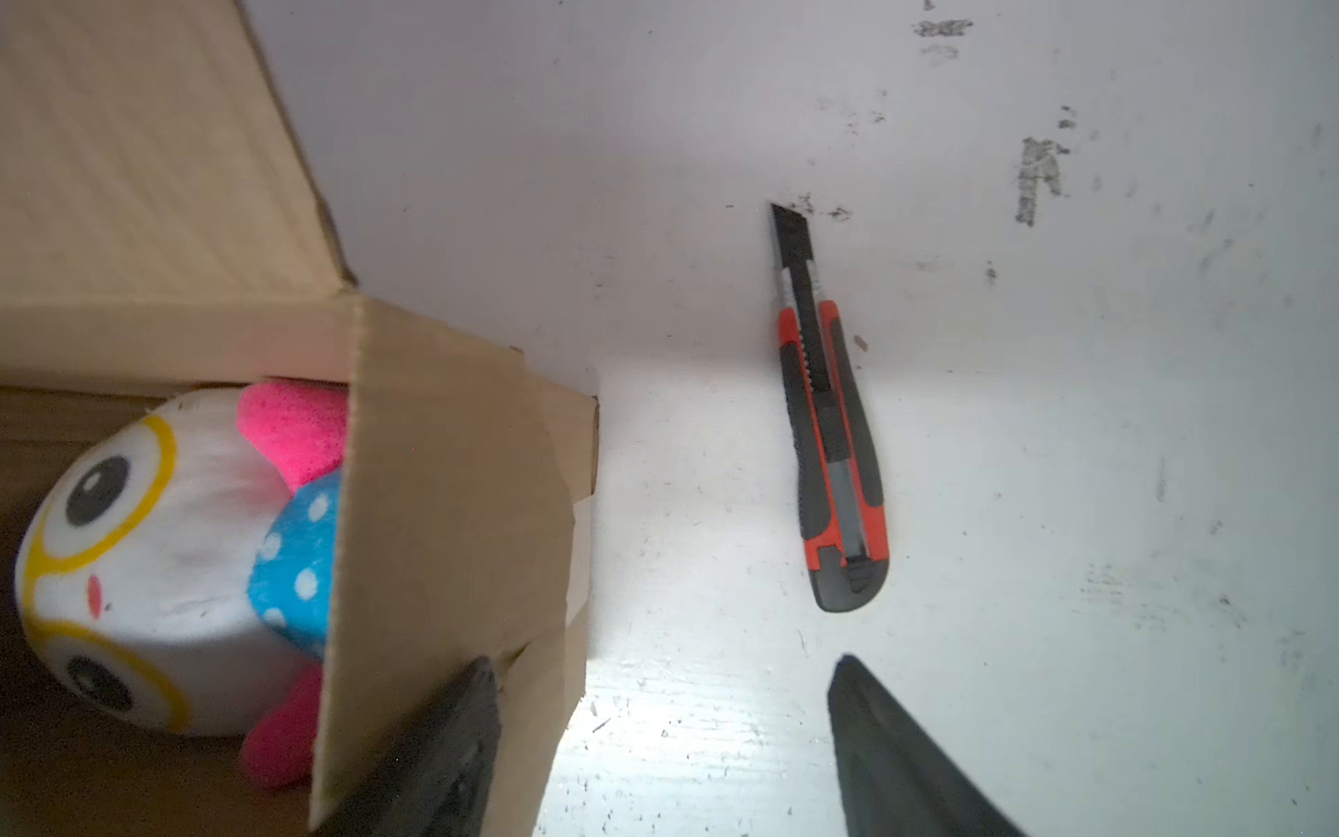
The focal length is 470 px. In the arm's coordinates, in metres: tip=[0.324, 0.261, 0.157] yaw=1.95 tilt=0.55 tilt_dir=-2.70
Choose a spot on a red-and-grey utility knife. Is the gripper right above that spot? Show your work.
Red-and-grey utility knife: pixel (844, 527)
Spot straight below the gripper: (675, 541)
Offset right in the image ≈ 0.081 m
Offset up in the image ≈ 0.008 m
Image right, in the arm's axes = (cos(yaw), sin(yaw)) = (cos(1.95), sin(1.95)) = (-0.370, 0.929)
Image up, in the arm's axes = (-sin(yaw), cos(yaw)) = (-0.929, -0.370)
Move = offset right × image right + offset up × image up = 0.081 × (-0.370, 0.929) + 0.008 × (-0.929, -0.370) = (-0.037, 0.072) m
Target = tip + move = (0.324, 0.261) + (-0.037, 0.072) = (0.287, 0.333) m
Distance to move = √((-0.037)² + 0.072²) = 0.081 m
Lined up (within 0.02 m)? 0.081 ≥ 0.02, so no
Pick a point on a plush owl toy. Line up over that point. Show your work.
Plush owl toy: pixel (178, 542)
Spot straight below the gripper: (675, 541)
Offset right in the image ≈ -0.155 m
Offset up in the image ≈ 0.017 m
Image right, in the arm's axes = (cos(yaw), sin(yaw)) = (cos(1.95), sin(1.95)) = (-0.370, 0.929)
Image up, in the arm's axes = (-sin(yaw), cos(yaw)) = (-0.929, -0.370)
Move = offset right × image right + offset up × image up = -0.155 × (-0.370, 0.929) + 0.017 × (-0.929, -0.370) = (0.042, -0.150) m
Target = tip + move = (0.324, 0.261) + (0.042, -0.150) = (0.366, 0.111) m
Distance to move = √(0.042² + (-0.150)²) = 0.156 m
Already lined up (within 0.02 m)? 0.156 ≥ 0.02, so no
